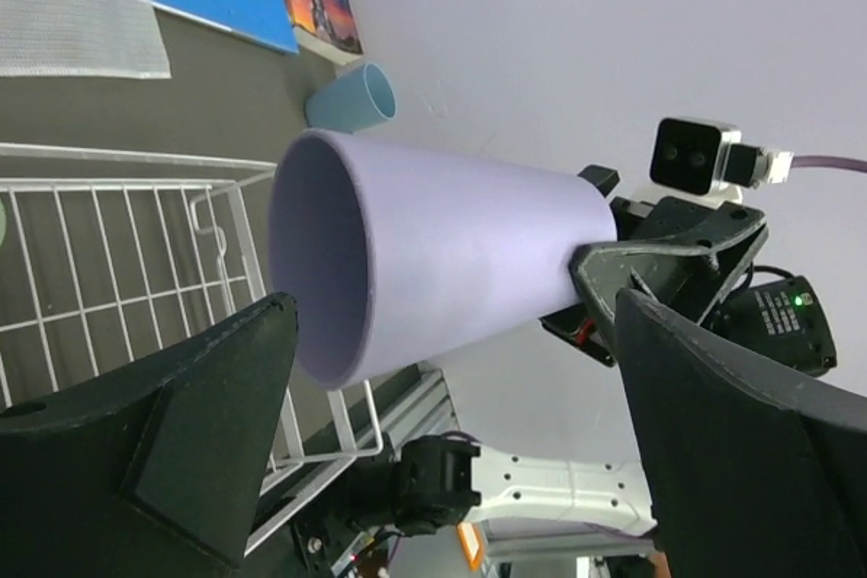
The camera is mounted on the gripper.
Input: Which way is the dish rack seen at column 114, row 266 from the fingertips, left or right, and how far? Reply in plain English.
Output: 26.4 cm to the left to line up with the dish rack.
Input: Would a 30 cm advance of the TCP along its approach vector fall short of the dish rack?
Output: No.
